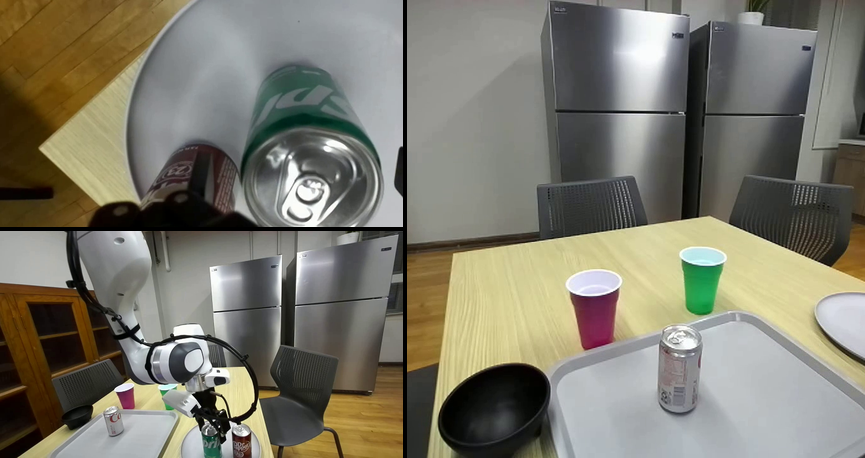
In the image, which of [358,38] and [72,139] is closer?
[358,38]

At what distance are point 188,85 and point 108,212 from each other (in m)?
0.136

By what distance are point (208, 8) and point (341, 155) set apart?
12.7 centimetres

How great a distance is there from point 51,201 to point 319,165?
1.335 m

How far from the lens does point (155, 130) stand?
0.816 ft

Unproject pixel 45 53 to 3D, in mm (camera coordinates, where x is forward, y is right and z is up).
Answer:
(1077, -458, 178)

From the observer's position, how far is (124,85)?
24.9cm

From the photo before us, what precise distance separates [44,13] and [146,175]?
929mm

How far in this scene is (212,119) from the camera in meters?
0.240

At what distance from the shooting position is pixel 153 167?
10.20 inches

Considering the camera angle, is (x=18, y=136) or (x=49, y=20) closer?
(x=49, y=20)

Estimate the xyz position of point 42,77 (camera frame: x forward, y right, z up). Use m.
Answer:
(1.110, -0.480, 0.110)

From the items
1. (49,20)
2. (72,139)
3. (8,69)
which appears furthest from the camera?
(8,69)

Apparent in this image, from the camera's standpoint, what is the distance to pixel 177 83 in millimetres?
233

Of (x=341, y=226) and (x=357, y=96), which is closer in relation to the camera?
(x=341, y=226)

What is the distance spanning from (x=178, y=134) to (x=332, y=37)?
0.124 m

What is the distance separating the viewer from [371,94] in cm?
21.2

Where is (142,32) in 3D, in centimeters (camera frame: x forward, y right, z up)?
(98.9, -16.2, 22.8)

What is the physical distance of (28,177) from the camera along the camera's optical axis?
127.1 cm

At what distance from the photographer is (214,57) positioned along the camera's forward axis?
223 millimetres

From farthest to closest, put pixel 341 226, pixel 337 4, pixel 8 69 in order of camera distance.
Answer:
pixel 8 69
pixel 337 4
pixel 341 226

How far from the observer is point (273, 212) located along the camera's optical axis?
13.5 cm
